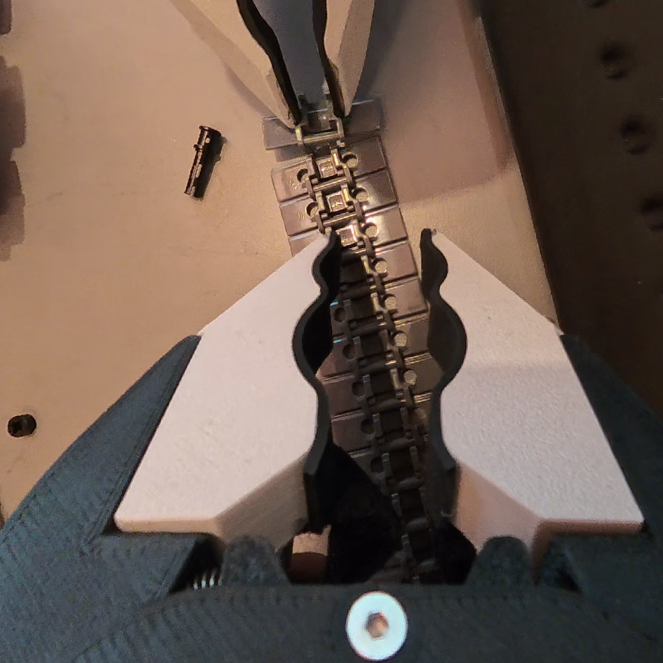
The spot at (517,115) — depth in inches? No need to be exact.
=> Around 5 in
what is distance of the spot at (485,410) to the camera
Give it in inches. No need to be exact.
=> Around 3 in
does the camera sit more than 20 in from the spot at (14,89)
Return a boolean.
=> False
